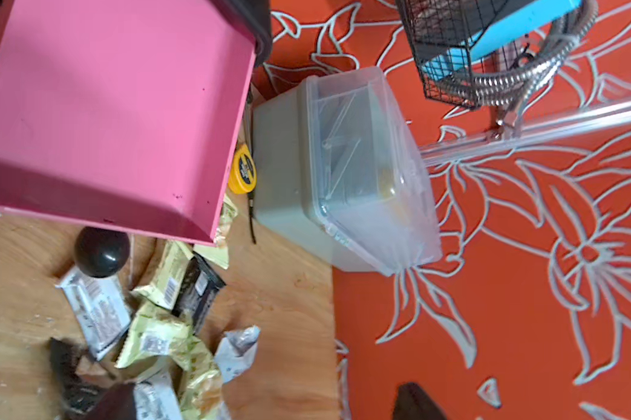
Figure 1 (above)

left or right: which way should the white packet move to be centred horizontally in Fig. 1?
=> Right
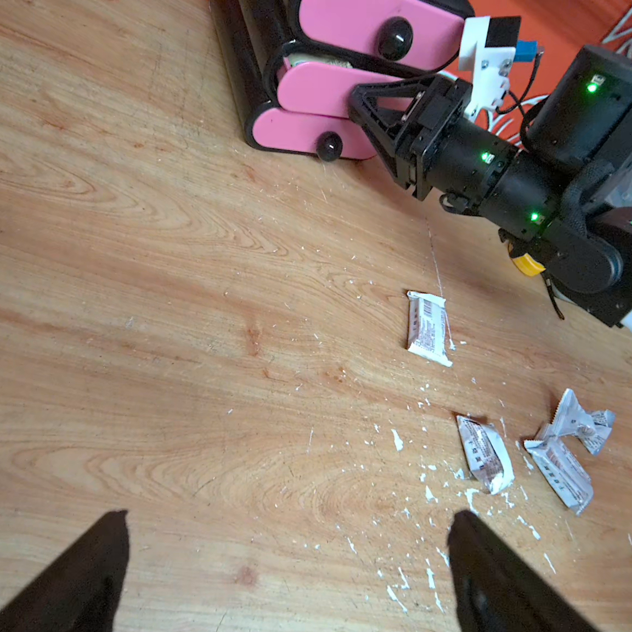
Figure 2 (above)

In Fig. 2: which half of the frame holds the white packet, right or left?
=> Right
